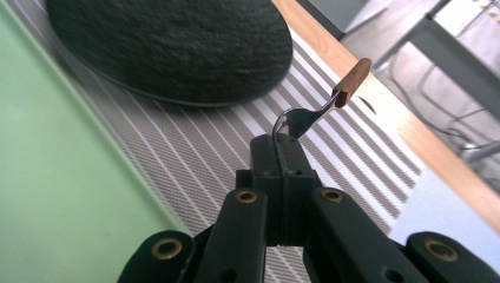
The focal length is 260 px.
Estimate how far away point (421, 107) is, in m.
1.623
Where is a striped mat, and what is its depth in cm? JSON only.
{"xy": [236, 146], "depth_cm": 20.2}
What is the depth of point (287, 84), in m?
0.257
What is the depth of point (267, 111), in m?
0.231
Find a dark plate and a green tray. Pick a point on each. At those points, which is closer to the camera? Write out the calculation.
Dark plate: pixel (171, 48), depth ≈ 21.9 cm
Green tray: pixel (60, 195), depth ≈ 14.5 cm
Depths: 14.5 < 21.9
Answer: green tray
